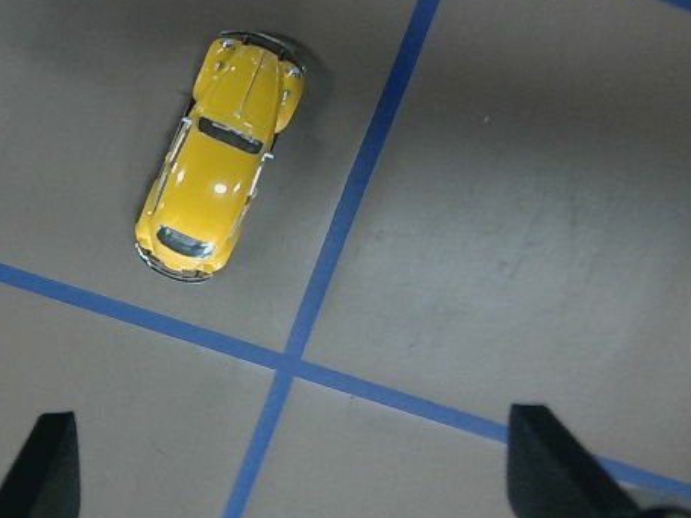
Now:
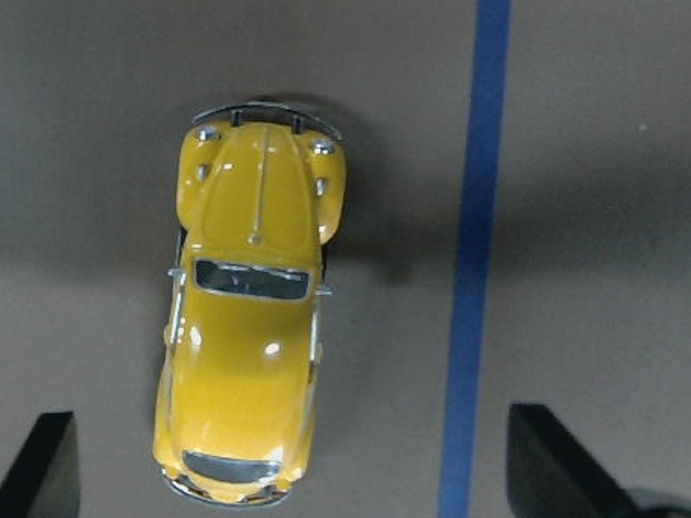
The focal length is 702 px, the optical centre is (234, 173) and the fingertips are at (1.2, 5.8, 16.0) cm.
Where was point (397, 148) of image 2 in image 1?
[337, 87]
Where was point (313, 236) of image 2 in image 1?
[272, 123]
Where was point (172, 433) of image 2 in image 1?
[153, 218]
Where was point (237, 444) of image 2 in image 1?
[193, 228]
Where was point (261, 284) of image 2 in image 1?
[235, 140]
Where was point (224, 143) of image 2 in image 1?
[235, 53]
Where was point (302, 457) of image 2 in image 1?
[225, 255]
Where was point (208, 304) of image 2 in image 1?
[201, 142]
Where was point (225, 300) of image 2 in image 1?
[211, 142]
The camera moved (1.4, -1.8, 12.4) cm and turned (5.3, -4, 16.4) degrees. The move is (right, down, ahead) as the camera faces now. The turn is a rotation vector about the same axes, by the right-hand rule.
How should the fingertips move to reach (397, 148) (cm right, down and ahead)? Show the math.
In image 1: (337, 87)
Lens distortion: small, but the point shifts too little to triangulate reliably
Depth ≈ 21.6 cm
Right of the camera = (x - centre x) * depth / focal length = (397 - 234) * 21.6 / 702 = 5.0 cm
Down from the camera = (y - centre y) * depth / focal length = (148 - 173) * 21.6 / 702 = -0.8 cm
Offset = (right, down, depth) - fingertips = (5.0, -0.8, 21.6) - (1.2, 5.8, 16.0) = (3.8, -6.6, 5.6) cm
If I closed now, would that point be between the fingertips? no
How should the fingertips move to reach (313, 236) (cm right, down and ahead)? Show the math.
In image 1: (272, 123)
Lens distortion: small
With the camera's turn undone = (272, 123) rotated by (-5.3, 4, -16.4) degrees = (314, 171)
Shift in y = 171 - 236 = -65 px
Pixels from centre = 171 - 173 = -2 px
Depth = (focal length * move down - pixels from centre * move ahead) / shift = (702 * (-1.8) - (-2) * 12.4) / (-65) = (-1263.6 - (-24.8)) / (-65) = -1238.8 / (-65) = 19.1 cm
Right of the camera = (x - centre x) * depth / focal length = (313 - 234) * 19.1 / 702 = 2.1 cm
Down from the camera = (y - centre y) * depth / focal length = (236 - 173) * 19.1 / 702 = 1.7 cm
Offset = (right, down, depth) - fingertips = (2.1, 1.7, 19.1) - (1.2, 5.8, 16.0) = (0.9, -4.1, 3.1) cm
If I closed now, would that point be between the fingertips? no
